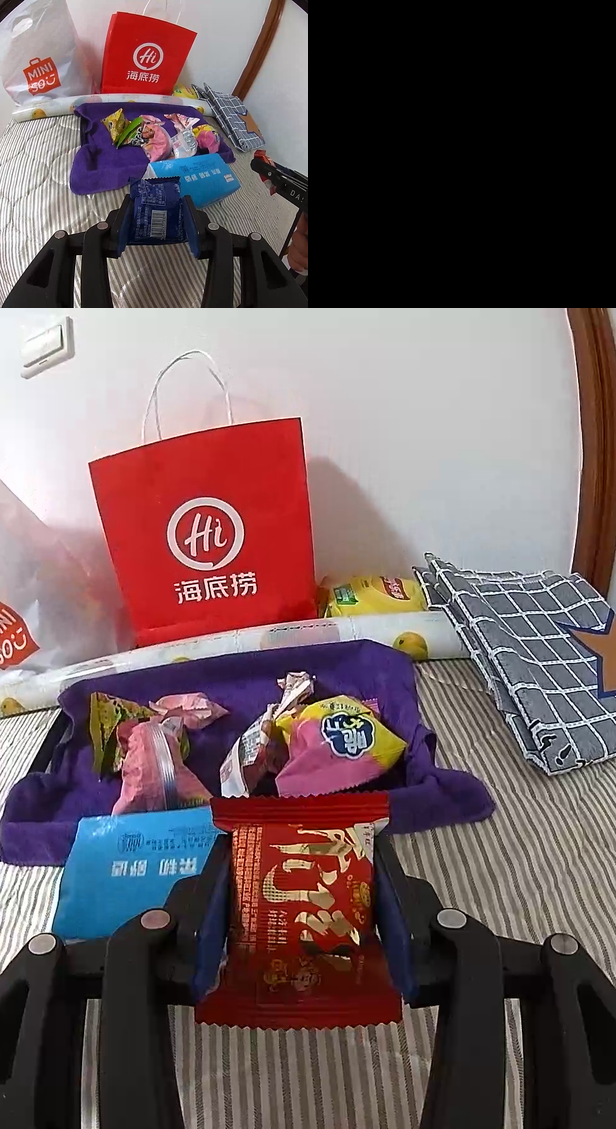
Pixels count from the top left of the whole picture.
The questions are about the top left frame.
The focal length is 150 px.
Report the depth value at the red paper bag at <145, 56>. roughly 33.6 cm
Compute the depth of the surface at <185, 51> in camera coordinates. roughly 34.3 cm
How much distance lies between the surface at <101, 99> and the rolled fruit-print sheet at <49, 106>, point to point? roughly 13.7 cm
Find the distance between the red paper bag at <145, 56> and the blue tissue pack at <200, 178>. roughly 34.0 cm
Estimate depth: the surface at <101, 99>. roughly 32.8 cm
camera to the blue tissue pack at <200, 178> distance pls roughly 21.1 cm
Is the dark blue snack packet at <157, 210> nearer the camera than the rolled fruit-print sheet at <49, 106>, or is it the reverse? the dark blue snack packet
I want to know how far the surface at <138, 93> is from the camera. roughly 38.5 cm
